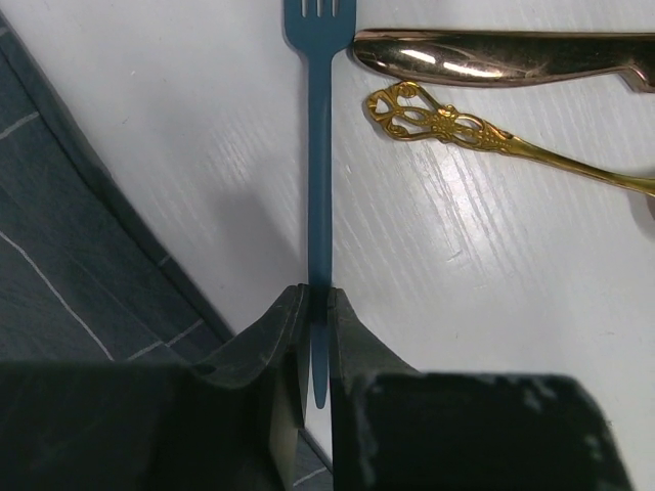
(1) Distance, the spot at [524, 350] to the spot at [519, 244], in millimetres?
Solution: 48
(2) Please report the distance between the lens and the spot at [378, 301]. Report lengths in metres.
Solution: 0.158
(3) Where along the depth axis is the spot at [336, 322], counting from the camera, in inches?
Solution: 4.0
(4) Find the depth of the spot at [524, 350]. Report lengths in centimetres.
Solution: 17.0
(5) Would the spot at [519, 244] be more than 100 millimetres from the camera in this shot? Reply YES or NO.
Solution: YES.
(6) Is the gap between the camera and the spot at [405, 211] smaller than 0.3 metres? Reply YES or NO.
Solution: YES.
